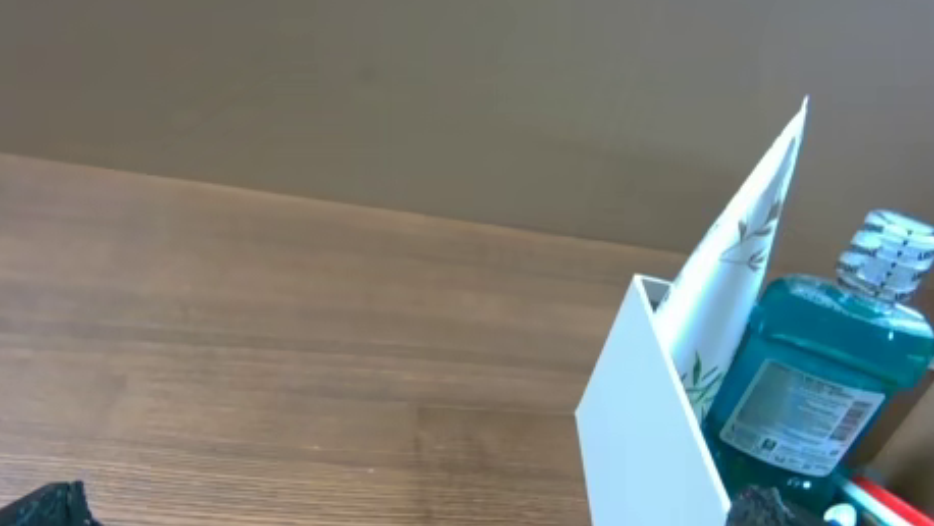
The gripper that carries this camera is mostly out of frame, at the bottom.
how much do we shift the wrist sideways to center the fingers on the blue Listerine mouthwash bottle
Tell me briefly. 20.2 centimetres right, roughly.
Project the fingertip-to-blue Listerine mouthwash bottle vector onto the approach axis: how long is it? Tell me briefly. Approx. 19.3 centimetres.
